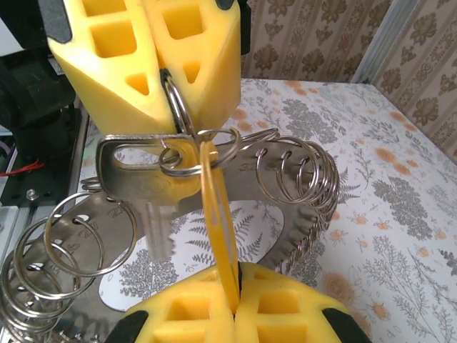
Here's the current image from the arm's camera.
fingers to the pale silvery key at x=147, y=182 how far roughly 4.3 cm
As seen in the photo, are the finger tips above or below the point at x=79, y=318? above
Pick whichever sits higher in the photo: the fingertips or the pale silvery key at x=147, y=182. the pale silvery key at x=147, y=182
